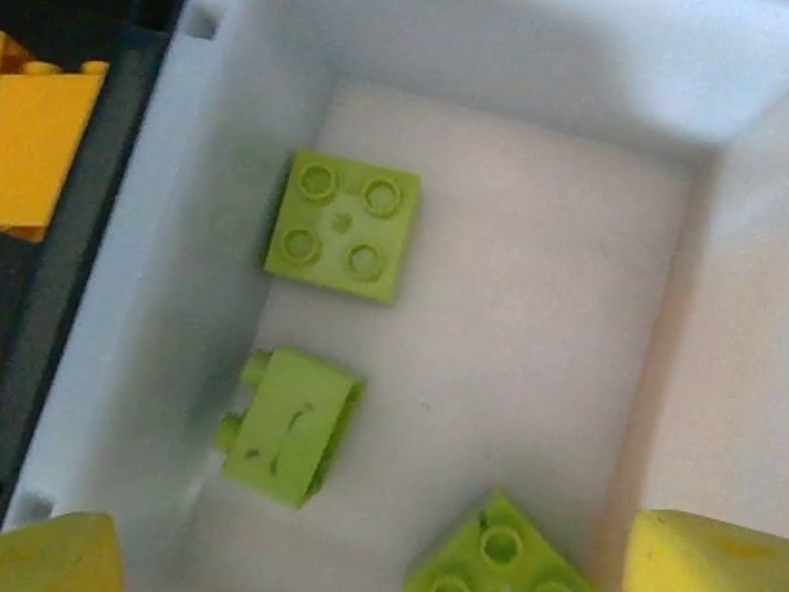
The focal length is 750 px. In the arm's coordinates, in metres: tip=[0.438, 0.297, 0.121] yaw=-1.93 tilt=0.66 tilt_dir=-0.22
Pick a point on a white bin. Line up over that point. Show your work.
White bin: pixel (552, 16)
Spot straight below the gripper: (412, 482)
Error right in the picture ≈ 0.032 m
Error up in the picture ≈ 0.092 m
Picture right, in the arm's axes = (cos(yaw), sin(yaw)) = (cos(-1.93), sin(-1.93)) = (-0.352, -0.936)
Picture up, in the arm's axes = (-sin(yaw), cos(yaw)) = (0.936, -0.352)
Move = error right × picture right + error up × picture up = 0.032 × (-0.352, -0.936) + 0.092 × (0.936, -0.352) = (0.075, -0.062) m
New position = tip + move = (0.438, 0.297) + (0.075, -0.062) = (0.513, 0.235) m
Length of the move = √(0.075² + (-0.062)²) = 0.097 m
Lined up to begin with (within 0.02 m)? 0.097 ≥ 0.02, so no
